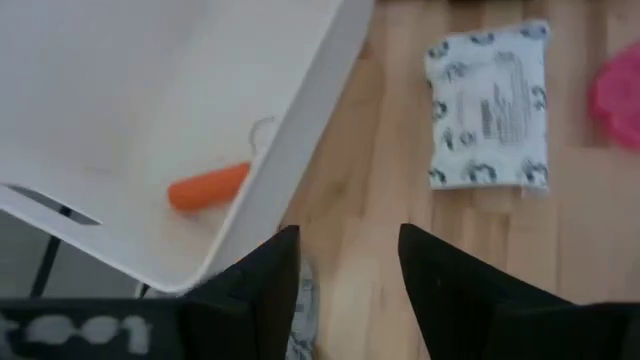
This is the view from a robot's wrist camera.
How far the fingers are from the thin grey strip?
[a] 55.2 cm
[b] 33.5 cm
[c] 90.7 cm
b
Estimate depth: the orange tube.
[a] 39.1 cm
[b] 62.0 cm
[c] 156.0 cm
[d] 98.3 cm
a
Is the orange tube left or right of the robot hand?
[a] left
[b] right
a
